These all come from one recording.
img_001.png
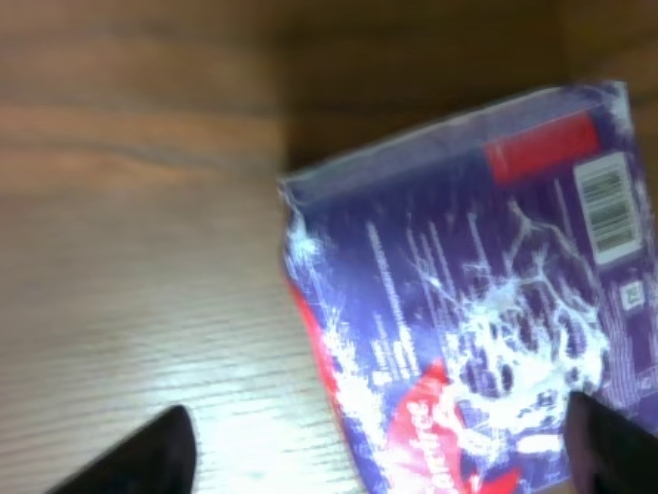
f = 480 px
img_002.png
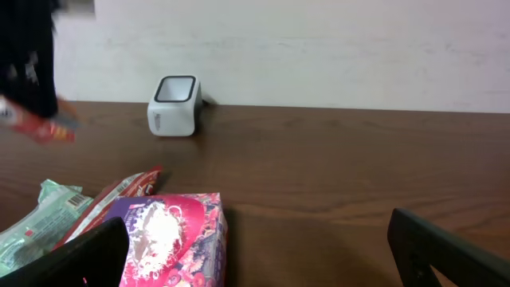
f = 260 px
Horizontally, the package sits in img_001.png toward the right.
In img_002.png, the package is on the left.
